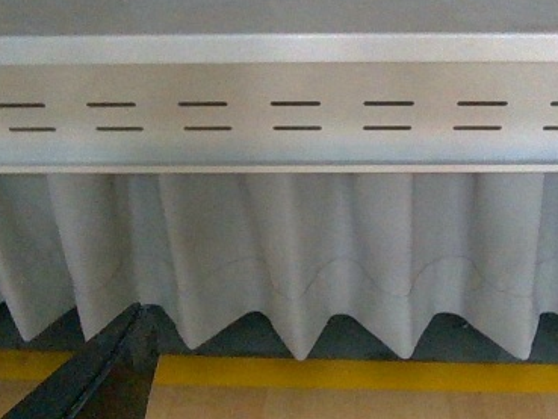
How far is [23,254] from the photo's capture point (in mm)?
807

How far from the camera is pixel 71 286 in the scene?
35.04 inches

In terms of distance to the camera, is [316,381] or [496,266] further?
[316,381]

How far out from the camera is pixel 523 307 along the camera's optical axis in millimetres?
742

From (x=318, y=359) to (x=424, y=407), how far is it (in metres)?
0.16

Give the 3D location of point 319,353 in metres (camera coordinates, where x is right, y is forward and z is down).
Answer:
(0.059, 0.860, 0.202)

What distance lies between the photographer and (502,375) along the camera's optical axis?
31.73 inches

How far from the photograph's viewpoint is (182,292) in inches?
30.83

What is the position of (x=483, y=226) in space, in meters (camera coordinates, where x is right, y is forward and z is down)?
(0.248, 0.717, 0.020)

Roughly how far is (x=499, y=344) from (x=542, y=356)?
0.10 metres

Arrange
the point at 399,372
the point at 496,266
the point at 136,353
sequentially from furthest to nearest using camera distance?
the point at 399,372
the point at 496,266
the point at 136,353

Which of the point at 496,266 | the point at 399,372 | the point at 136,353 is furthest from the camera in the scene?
the point at 399,372

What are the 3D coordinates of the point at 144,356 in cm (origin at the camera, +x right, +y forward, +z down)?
(-2.1, 9.6, 2.2)

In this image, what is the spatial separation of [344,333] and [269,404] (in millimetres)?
143

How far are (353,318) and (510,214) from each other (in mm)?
267

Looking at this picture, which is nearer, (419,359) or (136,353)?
(136,353)

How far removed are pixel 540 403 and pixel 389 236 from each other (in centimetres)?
30.0

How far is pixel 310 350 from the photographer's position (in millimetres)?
858

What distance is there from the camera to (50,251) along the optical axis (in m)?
0.82

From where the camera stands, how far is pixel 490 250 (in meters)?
0.70

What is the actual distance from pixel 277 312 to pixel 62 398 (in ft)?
2.40

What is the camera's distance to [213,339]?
0.88m
